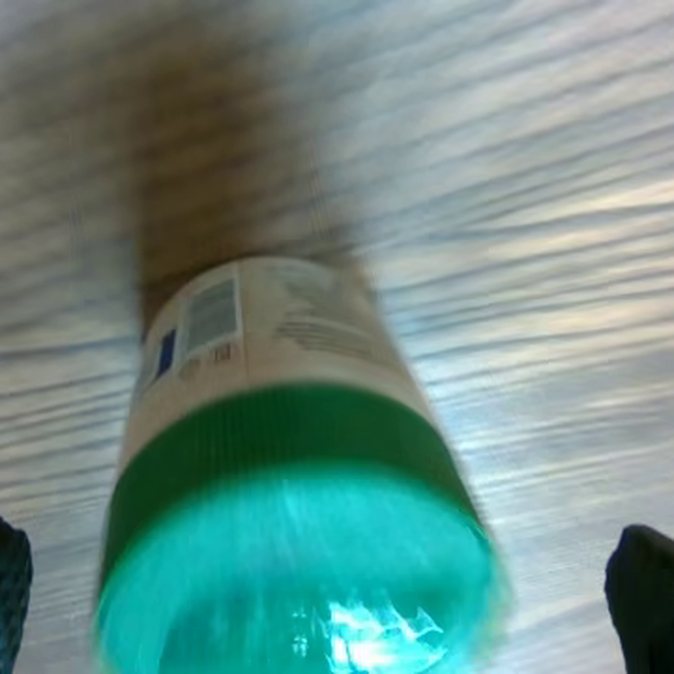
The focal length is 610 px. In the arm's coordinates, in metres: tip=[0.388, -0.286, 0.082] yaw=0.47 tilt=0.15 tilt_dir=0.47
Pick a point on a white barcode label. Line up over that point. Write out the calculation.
White barcode label: pixel (210, 309)
Going straight down, the gripper lands at: (306, 554)
Error right in the image ~ -0.014 m
Error up in the image ~ 0.018 m
Image right, in the arm's axes = (cos(yaw), sin(yaw)) = (cos(0.47), sin(0.47)) = (0.892, 0.453)
Image up, in the arm's axes = (-sin(yaw), cos(yaw)) = (-0.453, 0.892)
Move = error right * image right + error up * image up = -0.014 * (0.892, 0.453) + 0.018 * (-0.453, 0.892) = (-0.021, 0.010) m
New position = tip + move = (0.388, -0.286) + (-0.021, 0.010) = (0.367, -0.276) m
Distance to move = sqrt((-0.021)**2 + 0.010**2) = 0.023 m
Already lined up (within 0.02 m)? 0.023 >= 0.02, so no
